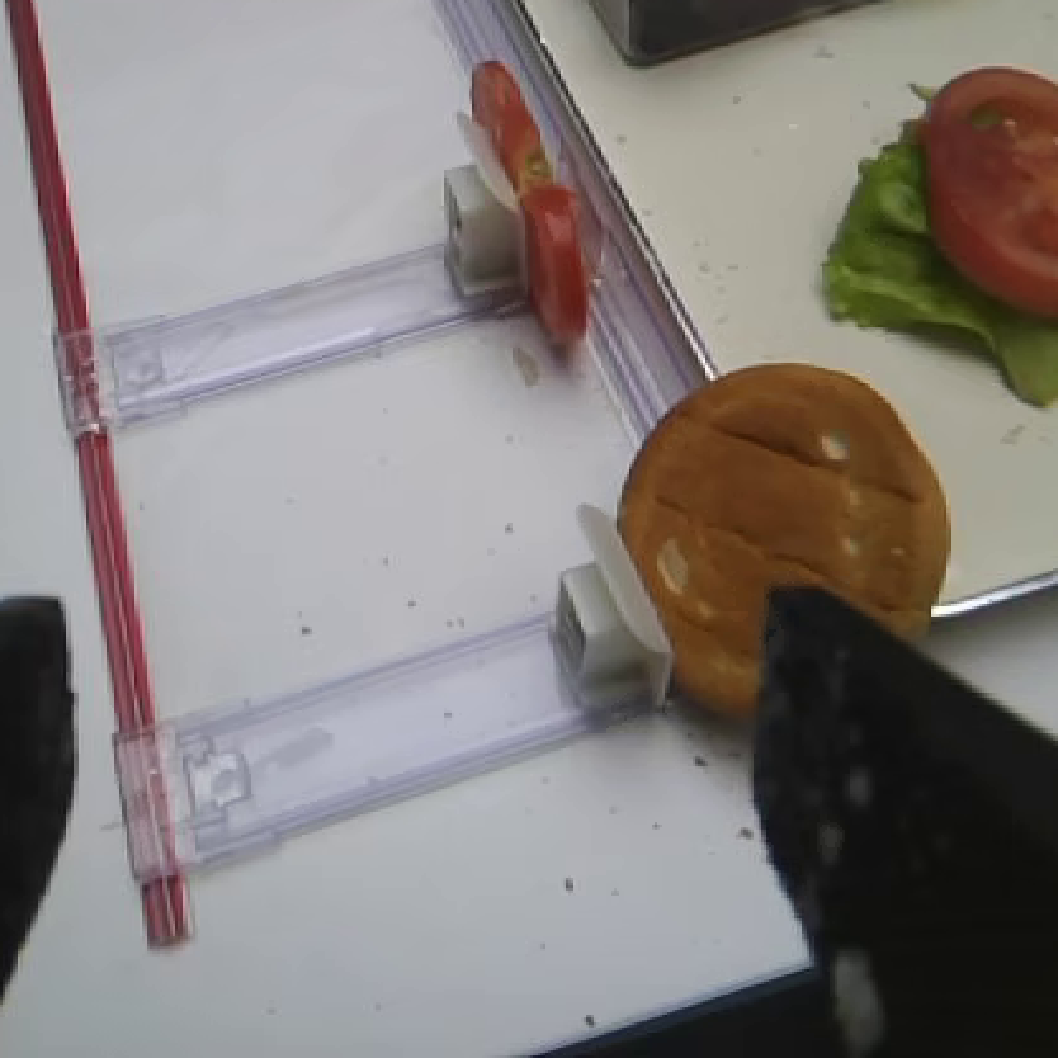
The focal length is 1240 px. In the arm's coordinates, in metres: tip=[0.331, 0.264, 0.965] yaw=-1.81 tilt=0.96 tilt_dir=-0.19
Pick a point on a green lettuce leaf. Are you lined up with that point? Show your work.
Green lettuce leaf: pixel (886, 272)
Spot straight below the gripper: (462, 992)
Offset right in the image ≈ 0.136 m
Offset up in the image ≈ 0.195 m
Image right, in the arm's axes = (cos(yaw), sin(yaw)) = (cos(-1.81), sin(-1.81)) = (-0.237, -0.972)
Image up, in the arm's axes = (-sin(yaw), cos(yaw)) = (0.972, -0.237)
Move = offset right · image right + offset up · image up = 0.136 · (-0.237, -0.972) + 0.195 · (0.972, -0.237) = (0.157, -0.178) m
New position = tip + move = (0.331, 0.264) + (0.157, -0.178) = (0.488, 0.086) m
Distance to move = √(0.157² + (-0.178)²) = 0.237 m
Lined up (within 0.02 m)? 0.237 ≥ 0.02, so no
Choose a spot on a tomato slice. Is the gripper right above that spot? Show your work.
Tomato slice: pixel (1031, 214)
Spot straight below the gripper: (462, 992)
Offset right in the image ≈ 0.171 m
Offset up in the image ≈ 0.196 m
Image right, in the arm's axes = (cos(yaw), sin(yaw)) = (cos(-1.81), sin(-1.81)) = (-0.237, -0.972)
Image up, in the arm's axes = (-sin(yaw), cos(yaw)) = (0.972, -0.237)
Move = offset right · image right + offset up · image up = 0.171 · (-0.237, -0.972) + 0.196 · (0.972, -0.237) = (0.150, -0.213) m
New position = tip + move = (0.331, 0.264) + (0.150, -0.213) = (0.481, 0.051) m
Distance to move = √(0.150² + (-0.213)²) = 0.261 m
Lined up (within 0.02 m)? 0.261 ≥ 0.02, so no
